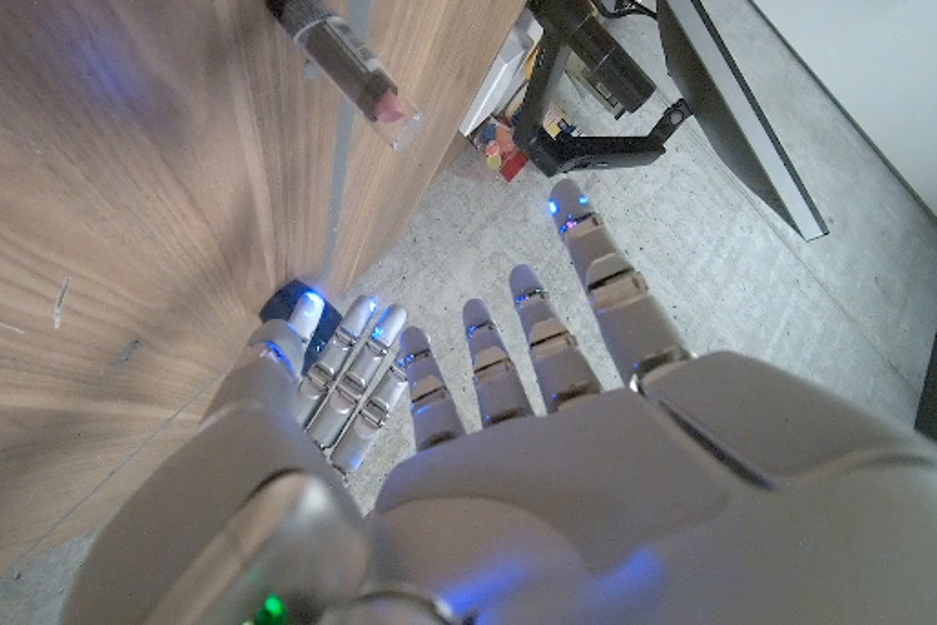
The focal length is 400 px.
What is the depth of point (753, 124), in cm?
48.9
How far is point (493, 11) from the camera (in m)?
0.341
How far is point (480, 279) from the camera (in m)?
0.974
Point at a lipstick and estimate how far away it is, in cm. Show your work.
Location: (343, 57)
Edge pixels: (325, 74), (364, 38)
Size in pixels = √((364 - 325)² + (74 - 38)²) = 53 px
Actual size ≈ 2.1 cm
Distance from the camera = focal length × actual size / size in pixels = 400 × 2.1 / 53 = 15.8 cm
